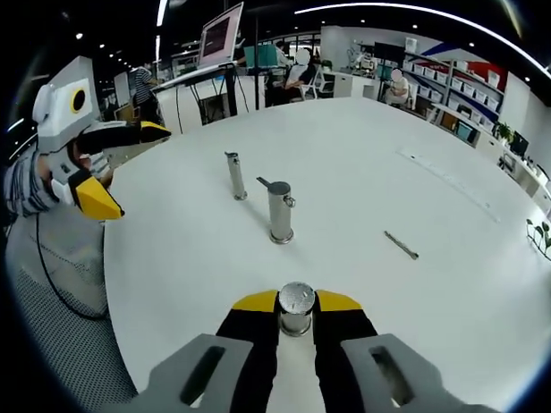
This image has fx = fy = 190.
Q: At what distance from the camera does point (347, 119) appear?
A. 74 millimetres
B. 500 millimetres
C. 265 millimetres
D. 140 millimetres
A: B.
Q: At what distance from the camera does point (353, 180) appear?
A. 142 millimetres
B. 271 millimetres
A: B.
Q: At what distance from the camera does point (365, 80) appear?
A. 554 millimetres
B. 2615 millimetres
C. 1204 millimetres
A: B.
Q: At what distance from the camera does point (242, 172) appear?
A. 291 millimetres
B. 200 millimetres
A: A.
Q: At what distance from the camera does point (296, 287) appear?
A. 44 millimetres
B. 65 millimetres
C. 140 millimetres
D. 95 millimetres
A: D.
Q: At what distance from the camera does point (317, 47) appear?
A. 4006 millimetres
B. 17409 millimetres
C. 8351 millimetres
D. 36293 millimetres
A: A.
